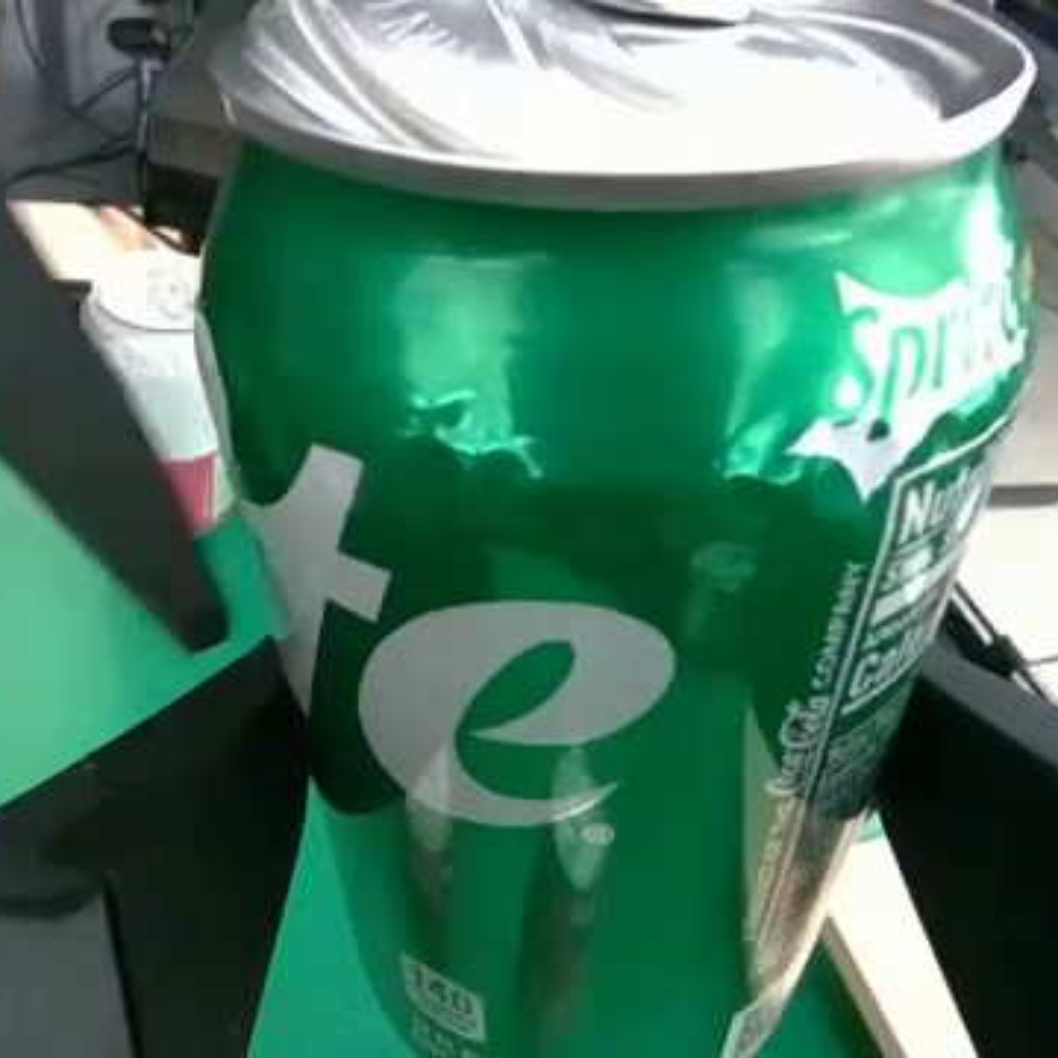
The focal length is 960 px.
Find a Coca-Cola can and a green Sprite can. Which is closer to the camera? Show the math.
Coca-Cola can: pixel (142, 304), depth ≈ 37.5 cm
Green Sprite can: pixel (618, 277), depth ≈ 5.8 cm
Depths: 5.8 < 37.5
Closer: green Sprite can
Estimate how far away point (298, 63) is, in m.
0.065
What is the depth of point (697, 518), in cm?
6.1
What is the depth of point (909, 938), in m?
0.351
